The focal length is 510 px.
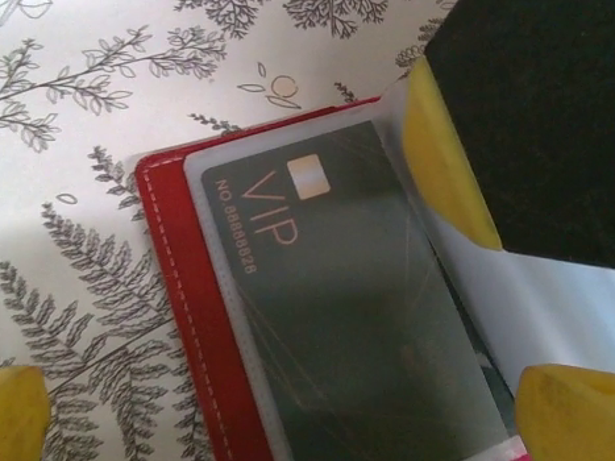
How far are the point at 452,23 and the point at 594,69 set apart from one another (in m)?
0.022

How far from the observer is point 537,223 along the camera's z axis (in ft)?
0.257

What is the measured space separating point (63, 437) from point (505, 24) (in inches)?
4.99

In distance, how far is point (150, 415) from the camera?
12.5 centimetres

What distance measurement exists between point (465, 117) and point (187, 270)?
7.6cm

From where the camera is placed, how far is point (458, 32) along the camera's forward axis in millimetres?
78

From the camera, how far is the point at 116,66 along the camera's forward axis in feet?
0.474

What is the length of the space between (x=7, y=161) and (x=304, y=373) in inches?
3.81

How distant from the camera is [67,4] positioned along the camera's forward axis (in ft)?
0.483

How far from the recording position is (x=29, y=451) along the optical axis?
0.277 ft

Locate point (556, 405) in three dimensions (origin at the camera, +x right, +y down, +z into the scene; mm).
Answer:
(43, 30, 91)

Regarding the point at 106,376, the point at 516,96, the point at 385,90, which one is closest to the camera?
the point at 516,96

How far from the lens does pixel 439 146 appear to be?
8.7cm

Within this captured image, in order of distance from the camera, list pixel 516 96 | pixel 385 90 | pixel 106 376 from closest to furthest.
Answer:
pixel 516 96 < pixel 106 376 < pixel 385 90

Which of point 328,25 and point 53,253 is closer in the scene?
point 53,253

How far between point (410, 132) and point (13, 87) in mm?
112

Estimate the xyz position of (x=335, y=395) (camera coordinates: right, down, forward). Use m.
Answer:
(0.006, 0.038, 0.121)

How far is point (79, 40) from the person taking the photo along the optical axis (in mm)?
145

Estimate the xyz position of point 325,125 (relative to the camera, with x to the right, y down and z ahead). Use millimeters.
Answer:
(5, -28, 137)

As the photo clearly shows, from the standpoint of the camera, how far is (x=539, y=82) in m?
0.072

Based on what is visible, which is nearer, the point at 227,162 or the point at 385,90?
the point at 227,162

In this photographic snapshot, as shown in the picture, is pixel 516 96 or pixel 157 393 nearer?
pixel 516 96
